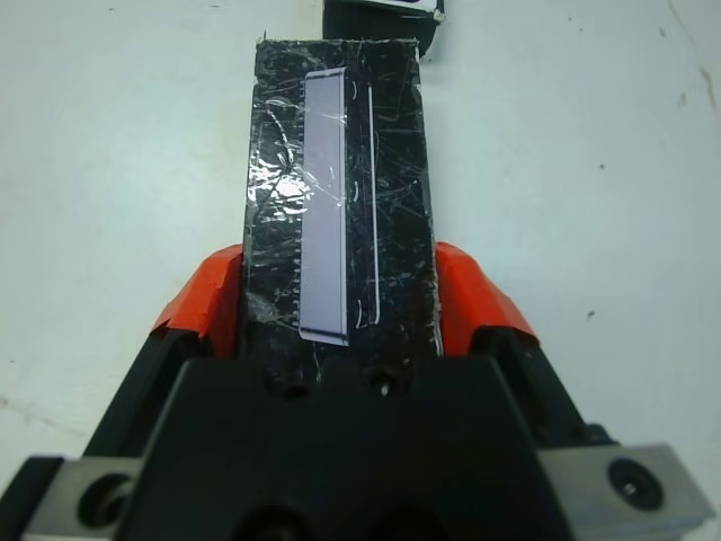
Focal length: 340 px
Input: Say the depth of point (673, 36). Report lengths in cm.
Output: about 16.9 cm
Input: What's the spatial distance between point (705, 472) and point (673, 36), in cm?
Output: about 21.2 cm
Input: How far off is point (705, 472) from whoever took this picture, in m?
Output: about 0.116 m
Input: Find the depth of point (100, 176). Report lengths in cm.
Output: about 12.6 cm
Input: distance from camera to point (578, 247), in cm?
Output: about 13.3 cm
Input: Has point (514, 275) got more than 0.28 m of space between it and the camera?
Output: no
